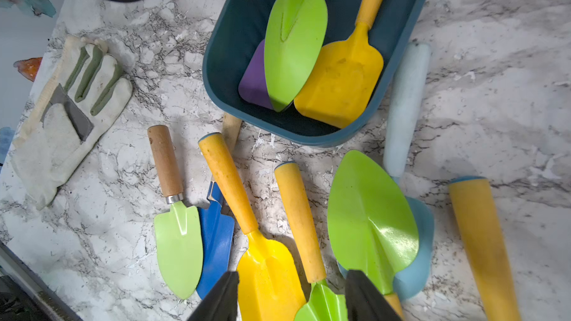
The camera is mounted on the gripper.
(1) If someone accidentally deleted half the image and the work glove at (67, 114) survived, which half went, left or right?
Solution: right
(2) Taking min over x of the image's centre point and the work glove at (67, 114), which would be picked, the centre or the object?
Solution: the object
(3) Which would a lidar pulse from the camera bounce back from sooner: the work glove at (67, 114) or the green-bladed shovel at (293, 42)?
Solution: the green-bladed shovel
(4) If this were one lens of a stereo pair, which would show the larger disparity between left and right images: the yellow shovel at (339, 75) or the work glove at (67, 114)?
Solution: the yellow shovel
